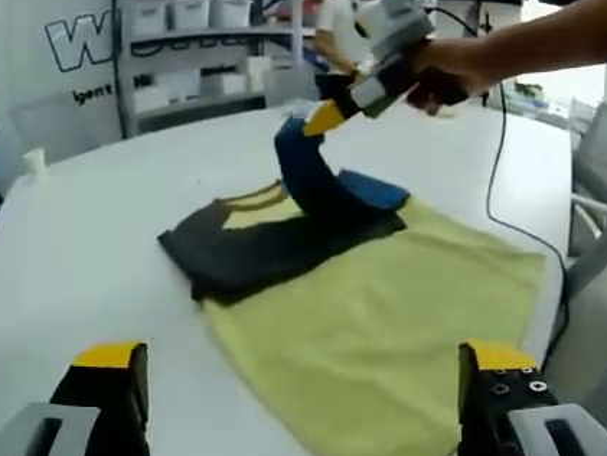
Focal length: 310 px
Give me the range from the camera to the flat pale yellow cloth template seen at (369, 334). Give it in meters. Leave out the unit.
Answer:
0.25
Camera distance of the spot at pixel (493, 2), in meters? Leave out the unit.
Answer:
3.62
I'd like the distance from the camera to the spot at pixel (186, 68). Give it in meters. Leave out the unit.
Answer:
2.38
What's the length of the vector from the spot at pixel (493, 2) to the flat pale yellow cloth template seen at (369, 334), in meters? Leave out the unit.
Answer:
6.35
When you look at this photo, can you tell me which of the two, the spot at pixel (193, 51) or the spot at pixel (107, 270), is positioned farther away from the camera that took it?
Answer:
spot at pixel (193, 51)
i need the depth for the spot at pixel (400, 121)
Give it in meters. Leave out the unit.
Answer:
1.03
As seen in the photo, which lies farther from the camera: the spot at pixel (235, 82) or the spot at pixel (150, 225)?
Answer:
spot at pixel (235, 82)
